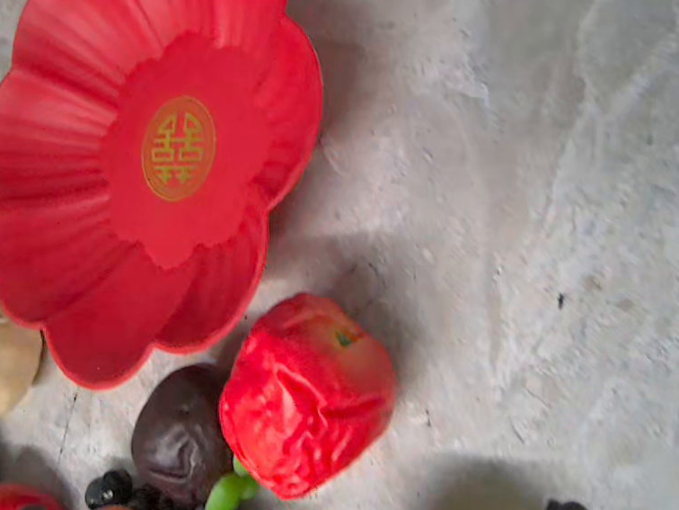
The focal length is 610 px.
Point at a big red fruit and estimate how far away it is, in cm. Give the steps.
Position in the image: (308, 398)
Edges: (240, 457), (365, 332)
Size in pixels = √((365 - 240)² + (457 - 332)²) = 177 px
Actual size ≈ 7.0 cm
Distance = focal length · actual size / size in pixels = 610 · 7.0 / 177 = 24.1 cm
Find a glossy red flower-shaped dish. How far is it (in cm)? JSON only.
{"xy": [153, 121], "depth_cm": 38.4}
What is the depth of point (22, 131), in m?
0.398
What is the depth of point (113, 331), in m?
0.340
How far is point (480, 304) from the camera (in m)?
0.264
